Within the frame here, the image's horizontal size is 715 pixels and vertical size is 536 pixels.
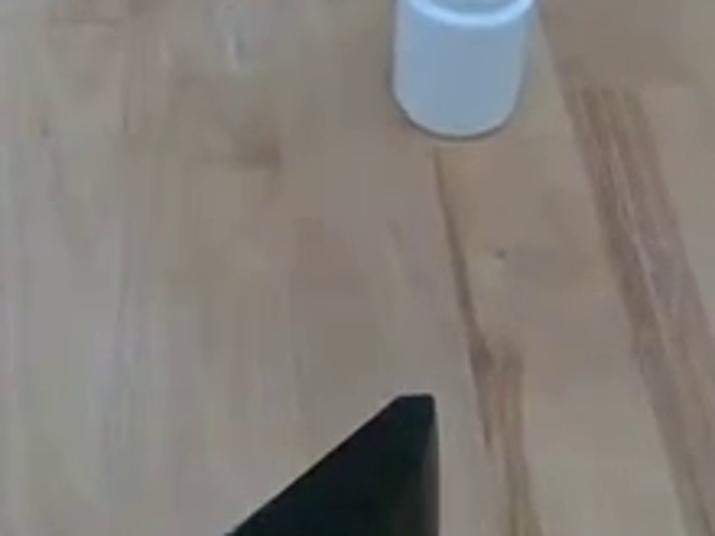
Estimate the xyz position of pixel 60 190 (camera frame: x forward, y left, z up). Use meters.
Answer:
(0.323, 0.086, 0.023)

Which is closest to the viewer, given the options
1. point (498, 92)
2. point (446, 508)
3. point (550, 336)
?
point (446, 508)

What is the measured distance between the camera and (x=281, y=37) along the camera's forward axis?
0.359 metres

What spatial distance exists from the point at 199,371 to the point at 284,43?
12.5 centimetres

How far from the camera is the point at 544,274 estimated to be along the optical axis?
1.007 feet

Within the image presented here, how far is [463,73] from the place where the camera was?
12.49 inches

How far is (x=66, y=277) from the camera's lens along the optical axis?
0.305 meters

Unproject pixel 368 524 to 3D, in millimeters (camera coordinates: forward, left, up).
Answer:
(76, -1, -18)

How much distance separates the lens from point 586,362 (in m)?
0.291

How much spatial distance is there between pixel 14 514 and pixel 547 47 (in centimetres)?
22.1

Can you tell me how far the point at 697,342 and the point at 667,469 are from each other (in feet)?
0.135

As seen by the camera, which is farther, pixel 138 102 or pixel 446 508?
pixel 138 102

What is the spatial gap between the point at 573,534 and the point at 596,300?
71 millimetres

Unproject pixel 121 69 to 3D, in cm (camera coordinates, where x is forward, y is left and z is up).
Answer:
(34.9, 7.4, 6.4)

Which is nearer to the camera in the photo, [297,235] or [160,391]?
[160,391]

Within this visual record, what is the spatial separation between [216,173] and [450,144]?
0.073 m

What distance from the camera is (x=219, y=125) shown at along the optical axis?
33.8 cm

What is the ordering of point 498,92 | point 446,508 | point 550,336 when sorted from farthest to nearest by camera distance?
point 498,92 → point 550,336 → point 446,508

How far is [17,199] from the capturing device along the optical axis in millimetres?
320

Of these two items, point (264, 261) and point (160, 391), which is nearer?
point (160, 391)

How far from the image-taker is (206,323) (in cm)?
29.7

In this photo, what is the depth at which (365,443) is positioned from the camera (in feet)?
0.310

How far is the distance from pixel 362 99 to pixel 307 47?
0.095 ft
